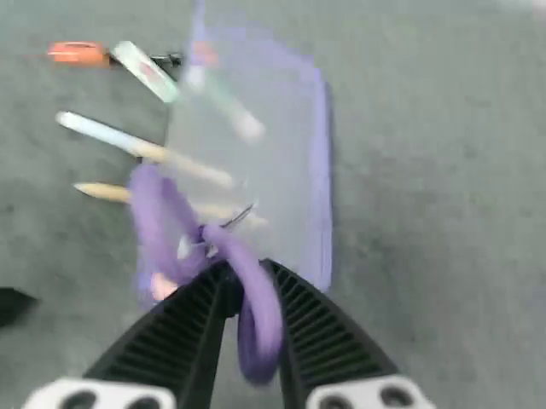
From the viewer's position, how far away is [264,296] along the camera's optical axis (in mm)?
107

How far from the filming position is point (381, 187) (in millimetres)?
322

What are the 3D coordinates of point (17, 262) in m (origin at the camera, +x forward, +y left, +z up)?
(0.280, 0.181, -0.045)

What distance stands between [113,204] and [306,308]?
0.765 ft

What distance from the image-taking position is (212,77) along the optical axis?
0.33m

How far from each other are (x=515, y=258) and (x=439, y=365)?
109 millimetres

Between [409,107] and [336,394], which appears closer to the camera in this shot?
[336,394]

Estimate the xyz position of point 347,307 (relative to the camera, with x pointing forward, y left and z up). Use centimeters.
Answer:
(29.3, -6.0, -8.1)

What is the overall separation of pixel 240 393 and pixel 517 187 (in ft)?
0.92

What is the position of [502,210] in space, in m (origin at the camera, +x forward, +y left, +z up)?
(0.326, -0.196, -0.008)

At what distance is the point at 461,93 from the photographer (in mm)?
355

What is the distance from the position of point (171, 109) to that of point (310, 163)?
0.12 meters

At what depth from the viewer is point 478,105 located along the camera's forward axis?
1.157 feet

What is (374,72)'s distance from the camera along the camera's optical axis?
1.155 ft

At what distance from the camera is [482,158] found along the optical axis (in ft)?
1.11

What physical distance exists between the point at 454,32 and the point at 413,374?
0.31 meters

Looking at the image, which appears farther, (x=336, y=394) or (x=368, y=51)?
(x=368, y=51)

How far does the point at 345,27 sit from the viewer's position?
0.36 metres

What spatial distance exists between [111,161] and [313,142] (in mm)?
164

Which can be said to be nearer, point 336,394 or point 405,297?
point 336,394

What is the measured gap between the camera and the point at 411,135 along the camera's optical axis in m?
0.34
